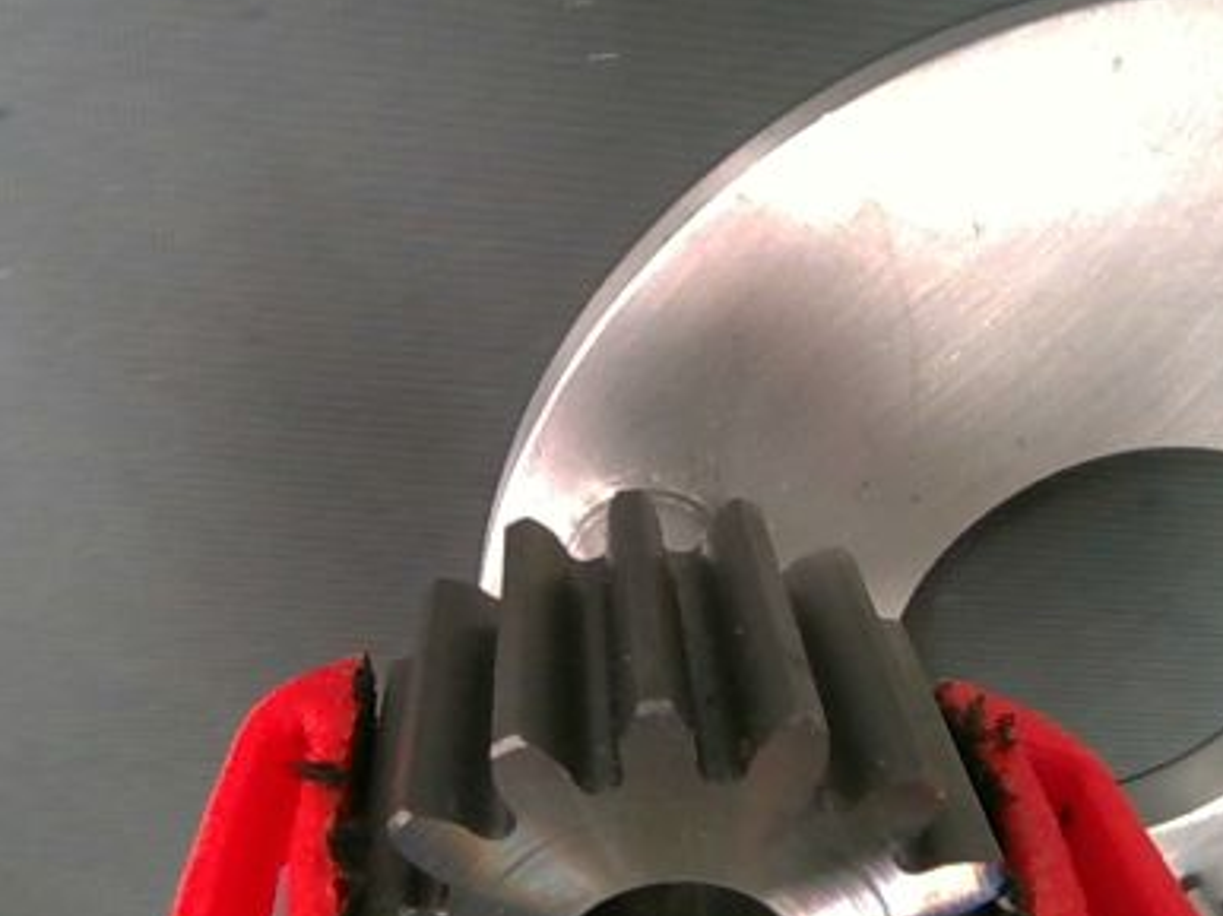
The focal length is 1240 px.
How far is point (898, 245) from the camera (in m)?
0.111
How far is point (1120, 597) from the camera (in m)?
0.136
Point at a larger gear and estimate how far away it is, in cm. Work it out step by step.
Position in the image: (689, 847)
Edges: (378, 828), (986, 828)
Size in pixels = 986 - 378 = 608 px
Real size ≈ 3.7 cm
Distance from the camera = focal length * real size / size in pixels = 1240 * 3.7 / 608 = 7.5 cm
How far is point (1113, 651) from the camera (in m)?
0.138
